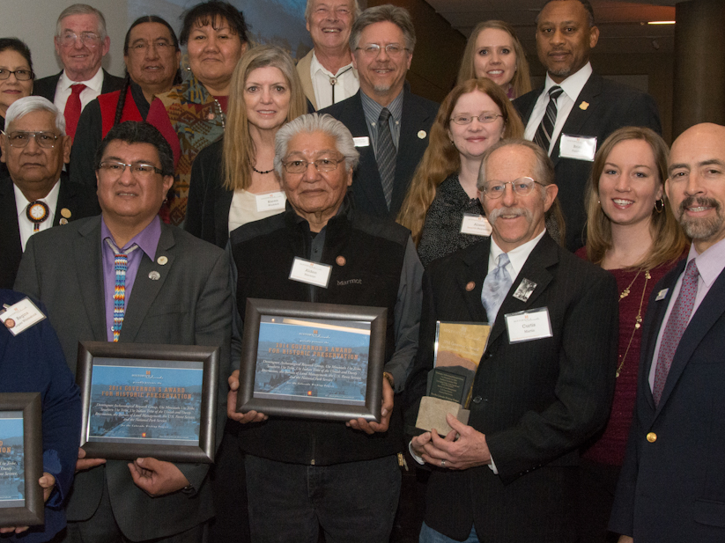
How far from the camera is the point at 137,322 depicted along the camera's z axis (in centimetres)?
265

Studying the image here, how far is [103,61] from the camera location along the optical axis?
5771 millimetres

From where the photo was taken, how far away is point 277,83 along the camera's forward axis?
3496mm

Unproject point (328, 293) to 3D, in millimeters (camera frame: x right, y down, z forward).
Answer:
(-118, 76, 2803)

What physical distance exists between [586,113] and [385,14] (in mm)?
1056

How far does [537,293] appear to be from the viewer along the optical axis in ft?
8.48

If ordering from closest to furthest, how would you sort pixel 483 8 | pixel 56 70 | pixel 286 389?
pixel 286 389 → pixel 56 70 → pixel 483 8

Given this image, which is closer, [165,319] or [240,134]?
[165,319]

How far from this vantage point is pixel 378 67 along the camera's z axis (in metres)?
3.88

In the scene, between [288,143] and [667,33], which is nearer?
[288,143]

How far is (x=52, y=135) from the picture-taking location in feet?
10.7

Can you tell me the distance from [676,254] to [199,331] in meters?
1.69

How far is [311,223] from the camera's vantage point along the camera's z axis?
9.51ft

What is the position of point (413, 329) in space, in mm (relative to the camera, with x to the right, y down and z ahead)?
(177, 203, 2870)

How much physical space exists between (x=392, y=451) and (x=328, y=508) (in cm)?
29

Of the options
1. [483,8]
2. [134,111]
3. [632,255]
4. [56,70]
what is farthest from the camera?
[483,8]

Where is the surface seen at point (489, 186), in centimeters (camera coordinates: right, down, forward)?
(42, -28, 272)

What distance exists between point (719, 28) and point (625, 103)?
34.8 ft

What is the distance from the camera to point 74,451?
243 centimetres

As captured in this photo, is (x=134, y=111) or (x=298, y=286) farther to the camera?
(x=134, y=111)

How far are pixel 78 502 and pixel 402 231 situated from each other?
4.66 ft

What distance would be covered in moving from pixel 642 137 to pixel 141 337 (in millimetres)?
1968

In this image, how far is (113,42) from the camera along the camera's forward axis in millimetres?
5788
